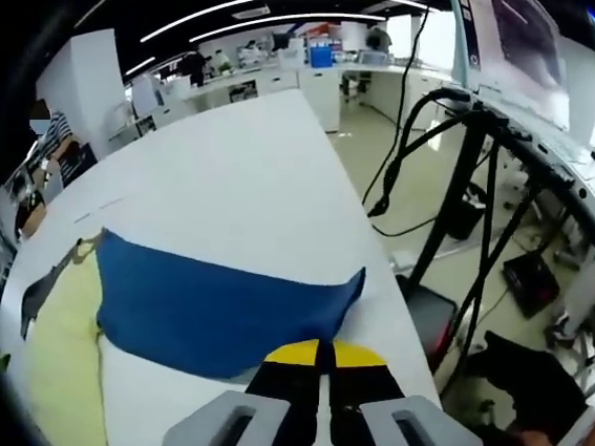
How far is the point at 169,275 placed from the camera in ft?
0.687

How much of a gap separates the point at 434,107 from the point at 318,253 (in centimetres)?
284.2

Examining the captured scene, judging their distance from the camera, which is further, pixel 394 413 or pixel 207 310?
pixel 207 310

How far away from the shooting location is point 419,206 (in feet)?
4.525

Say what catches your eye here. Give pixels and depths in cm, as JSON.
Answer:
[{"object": "blue sleeve", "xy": [216, 303], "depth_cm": 17.9}]

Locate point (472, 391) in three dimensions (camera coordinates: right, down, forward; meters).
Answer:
(0.726, 0.717, 0.508)

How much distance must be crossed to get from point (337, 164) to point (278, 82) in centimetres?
200.5

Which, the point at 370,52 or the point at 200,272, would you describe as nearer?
the point at 200,272

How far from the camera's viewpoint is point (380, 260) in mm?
202

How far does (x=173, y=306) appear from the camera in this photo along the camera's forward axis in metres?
0.181

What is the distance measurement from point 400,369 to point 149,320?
0.756ft

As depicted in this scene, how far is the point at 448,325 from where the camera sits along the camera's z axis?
69.3 cm

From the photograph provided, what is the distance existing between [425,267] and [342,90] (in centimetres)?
365.8

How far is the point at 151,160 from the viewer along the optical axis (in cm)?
51.3

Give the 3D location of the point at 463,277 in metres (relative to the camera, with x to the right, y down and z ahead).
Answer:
(0.853, 0.274, 0.894)

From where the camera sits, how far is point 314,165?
1.106ft

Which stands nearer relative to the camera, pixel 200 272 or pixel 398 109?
pixel 200 272

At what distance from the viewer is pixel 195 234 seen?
0.844 ft
